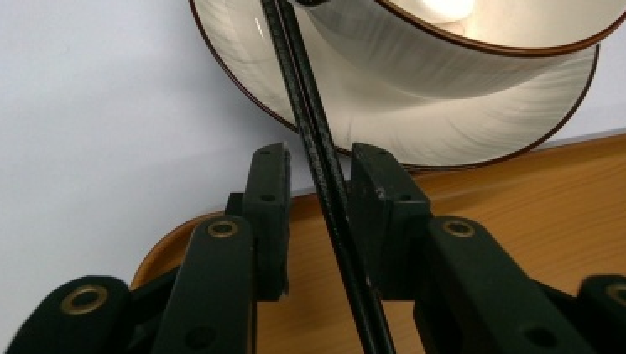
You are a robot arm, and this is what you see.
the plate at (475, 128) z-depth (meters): 0.16
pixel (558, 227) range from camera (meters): 0.16
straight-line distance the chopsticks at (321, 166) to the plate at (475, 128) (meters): 0.09
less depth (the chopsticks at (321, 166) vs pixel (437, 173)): chopsticks at (321, 166)
